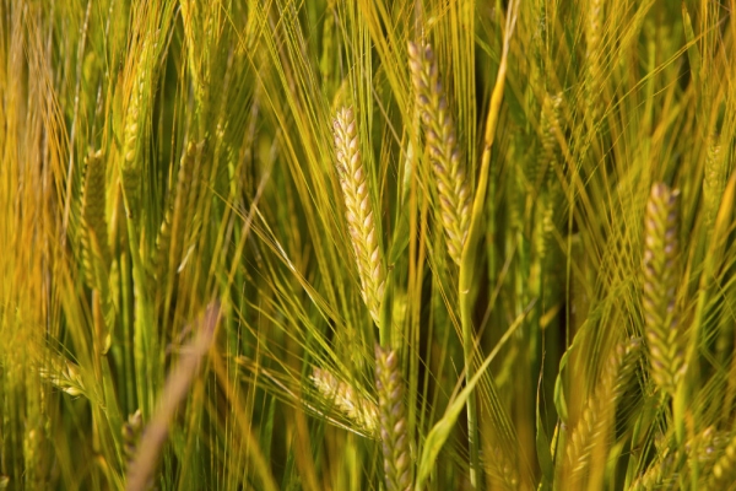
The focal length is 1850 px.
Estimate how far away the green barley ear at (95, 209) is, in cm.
75.8
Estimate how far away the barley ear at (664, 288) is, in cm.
68.8
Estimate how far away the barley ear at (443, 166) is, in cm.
70.5
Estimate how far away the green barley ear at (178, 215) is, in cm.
78.2
